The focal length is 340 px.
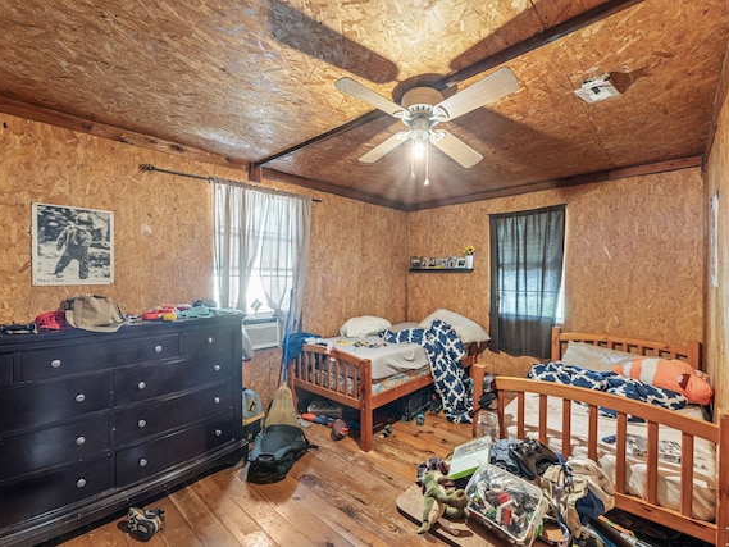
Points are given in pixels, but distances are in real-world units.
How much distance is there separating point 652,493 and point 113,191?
143 inches

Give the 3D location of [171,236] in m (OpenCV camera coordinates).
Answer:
(-1.54, -0.30, 2.66)

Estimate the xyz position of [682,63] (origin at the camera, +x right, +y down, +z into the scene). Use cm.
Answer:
(148, -98, 159)

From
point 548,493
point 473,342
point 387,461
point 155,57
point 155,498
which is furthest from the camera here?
point 473,342

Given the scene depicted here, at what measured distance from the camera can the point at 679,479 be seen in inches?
62.5

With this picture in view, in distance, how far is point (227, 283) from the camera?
2.92 meters

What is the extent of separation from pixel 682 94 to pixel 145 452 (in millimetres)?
3702

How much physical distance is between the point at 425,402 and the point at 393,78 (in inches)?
117

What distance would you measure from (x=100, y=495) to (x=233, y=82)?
2347mm

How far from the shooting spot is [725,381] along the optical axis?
1.72m

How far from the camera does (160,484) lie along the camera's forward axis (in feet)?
6.68

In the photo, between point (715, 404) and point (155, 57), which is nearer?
point (155, 57)

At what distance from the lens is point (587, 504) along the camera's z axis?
126 cm

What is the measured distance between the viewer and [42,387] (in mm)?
1684

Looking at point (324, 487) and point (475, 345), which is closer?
point (324, 487)

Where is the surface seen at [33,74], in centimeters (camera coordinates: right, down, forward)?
(-170, -102, 172)

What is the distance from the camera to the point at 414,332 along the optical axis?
3.52 metres

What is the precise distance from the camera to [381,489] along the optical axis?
216 centimetres

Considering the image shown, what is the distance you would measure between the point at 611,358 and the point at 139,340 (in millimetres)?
3580

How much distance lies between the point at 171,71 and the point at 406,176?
226 cm

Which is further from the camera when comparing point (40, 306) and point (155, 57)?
point (40, 306)

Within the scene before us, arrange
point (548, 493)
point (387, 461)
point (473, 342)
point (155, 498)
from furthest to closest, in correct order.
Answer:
point (473, 342), point (387, 461), point (155, 498), point (548, 493)

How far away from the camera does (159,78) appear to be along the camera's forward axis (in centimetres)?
173
